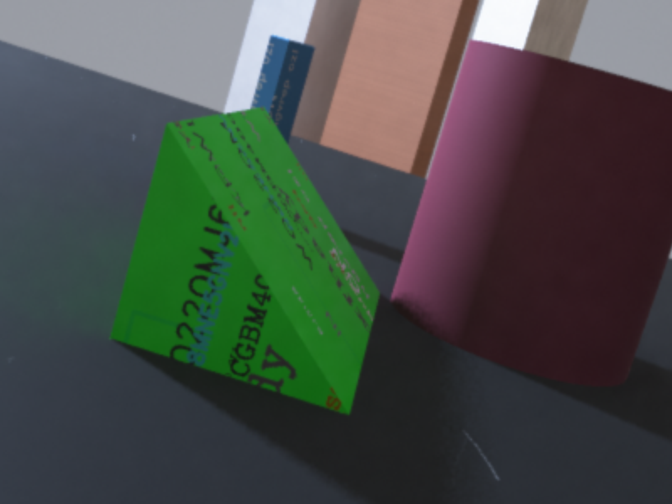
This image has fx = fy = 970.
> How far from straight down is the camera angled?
79°
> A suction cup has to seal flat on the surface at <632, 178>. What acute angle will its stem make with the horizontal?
0°
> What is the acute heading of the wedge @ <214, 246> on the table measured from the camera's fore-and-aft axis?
3°
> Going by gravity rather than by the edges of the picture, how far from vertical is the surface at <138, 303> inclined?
0°
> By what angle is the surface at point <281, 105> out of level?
90°
